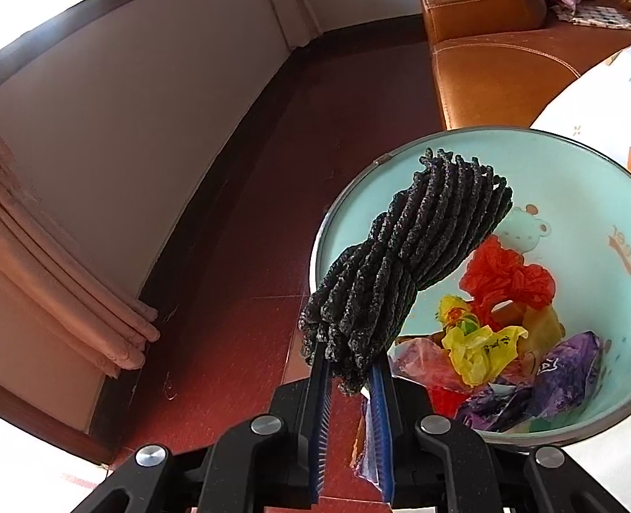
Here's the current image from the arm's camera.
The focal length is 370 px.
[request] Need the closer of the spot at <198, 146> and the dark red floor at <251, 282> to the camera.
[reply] I'd say the dark red floor at <251, 282>.
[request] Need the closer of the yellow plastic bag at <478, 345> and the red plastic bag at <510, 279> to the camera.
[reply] I'd say the yellow plastic bag.
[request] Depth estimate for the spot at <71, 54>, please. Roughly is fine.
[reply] Depth: 32 in.
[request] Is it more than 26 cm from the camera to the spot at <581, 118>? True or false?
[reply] true
